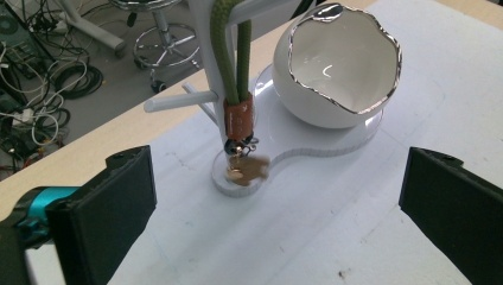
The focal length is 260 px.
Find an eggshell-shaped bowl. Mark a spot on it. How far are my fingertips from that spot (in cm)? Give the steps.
Where the fingertips would meet: at (273, 159), depth ~ 11.4 cm
Eggshell-shaped bowl: at (337, 62), depth ~ 31.5 cm
Forward = object depth - fingertip depth = 31.5 - 11.4 = 20.1 cm
Right of the fingertips ~ 9.6 cm
Down from the fingertips ~ -10.5 cm
Distance = sqrt(forward**2 + right**2 + down**2) = sqrt(20.1**2 + 9.6**2 + (-10.5)**2) = 24.6 cm
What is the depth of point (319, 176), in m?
0.289
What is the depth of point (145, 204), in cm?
8.4
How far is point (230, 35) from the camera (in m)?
0.127
